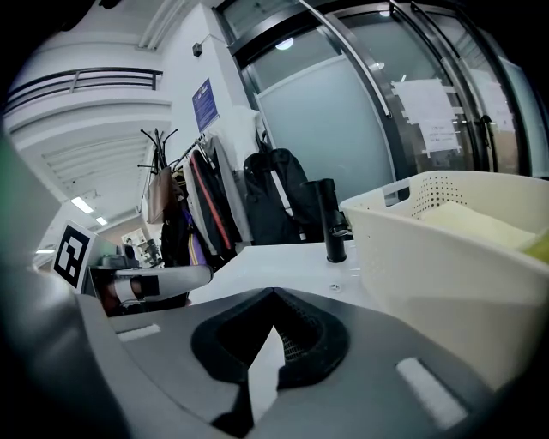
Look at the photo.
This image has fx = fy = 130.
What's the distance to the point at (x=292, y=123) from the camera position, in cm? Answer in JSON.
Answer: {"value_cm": 93.4}
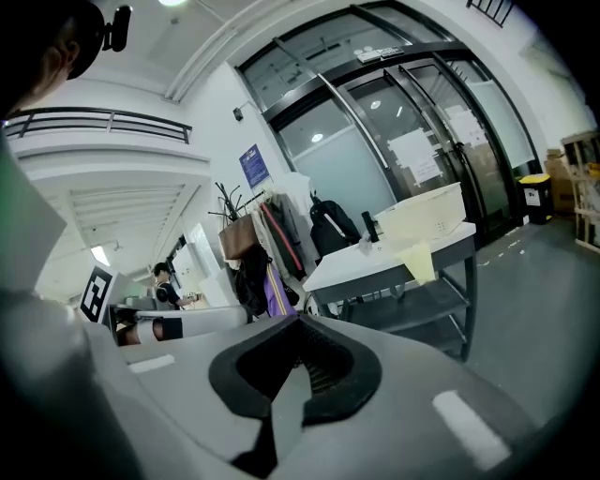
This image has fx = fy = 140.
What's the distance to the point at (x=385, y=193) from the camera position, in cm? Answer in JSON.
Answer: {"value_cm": 136.7}
